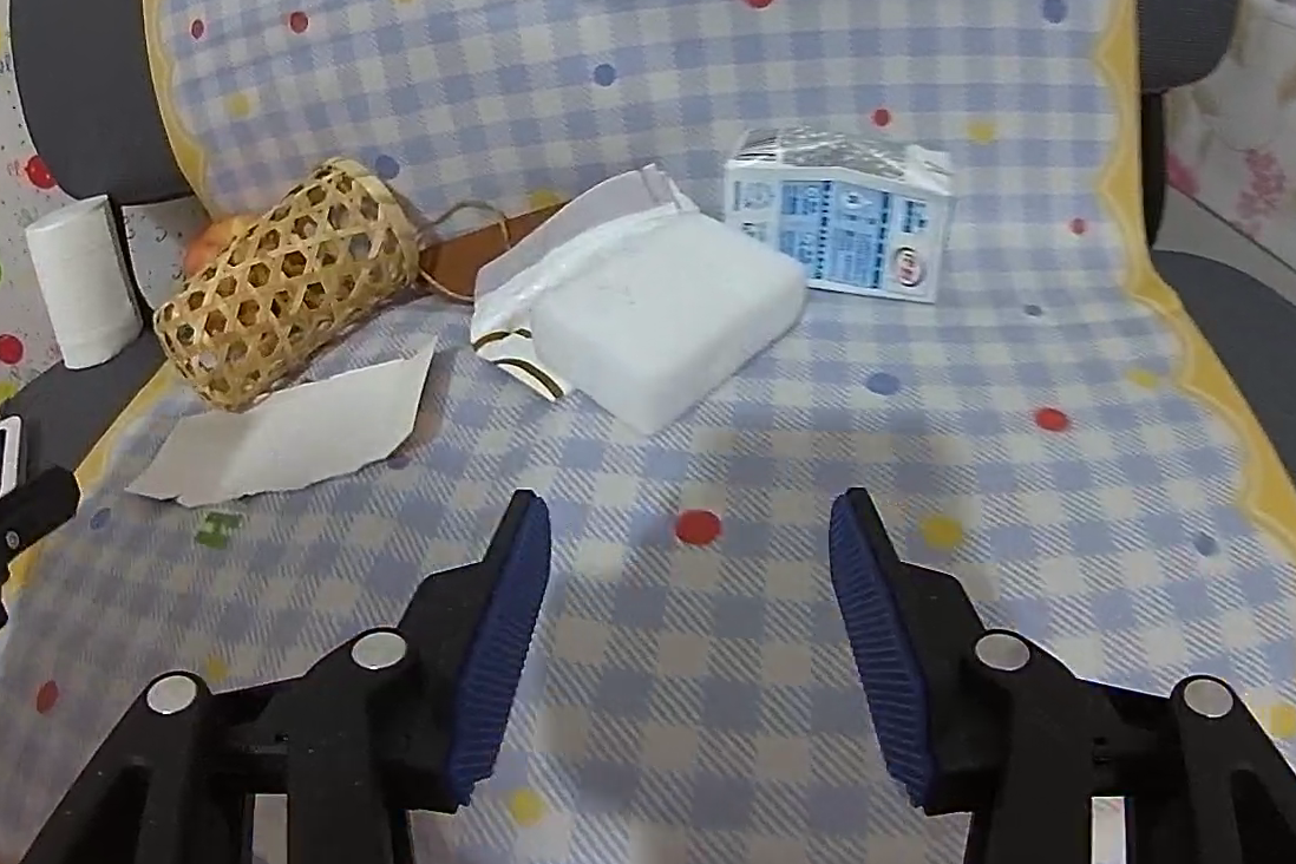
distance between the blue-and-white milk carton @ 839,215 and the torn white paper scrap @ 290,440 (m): 0.273
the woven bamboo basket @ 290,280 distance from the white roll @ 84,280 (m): 0.208
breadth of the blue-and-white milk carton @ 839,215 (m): 0.104
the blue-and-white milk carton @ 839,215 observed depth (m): 0.334
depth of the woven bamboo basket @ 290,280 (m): 0.315
